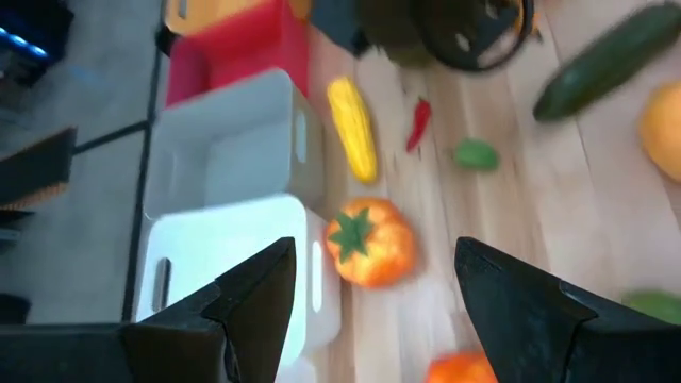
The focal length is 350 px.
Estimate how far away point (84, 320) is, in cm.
181.1
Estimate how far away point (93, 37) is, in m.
2.720
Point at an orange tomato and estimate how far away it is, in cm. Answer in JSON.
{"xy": [369, 246], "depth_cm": 28.0}
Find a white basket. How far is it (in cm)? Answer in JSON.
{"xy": [221, 238], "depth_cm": 41.8}
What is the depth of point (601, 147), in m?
0.284
